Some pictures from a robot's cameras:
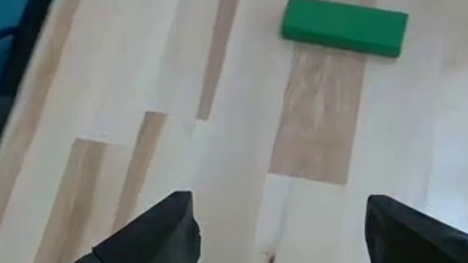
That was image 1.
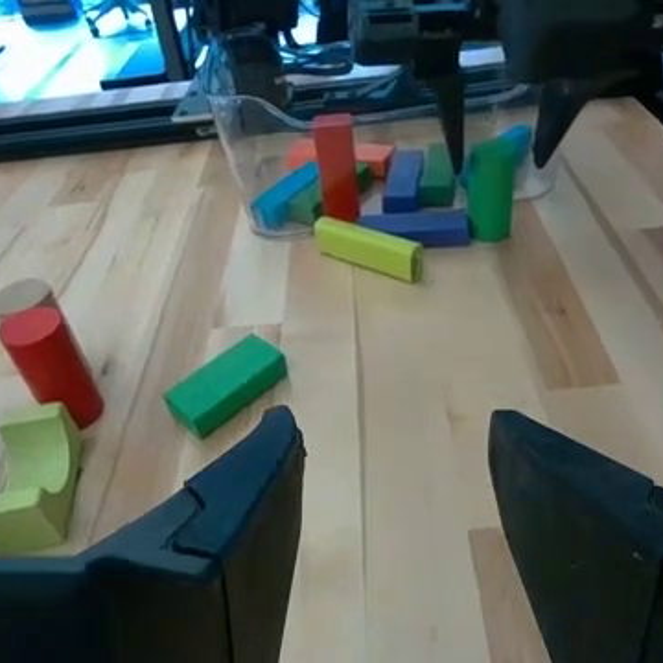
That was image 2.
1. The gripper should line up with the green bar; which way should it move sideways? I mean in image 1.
Right.
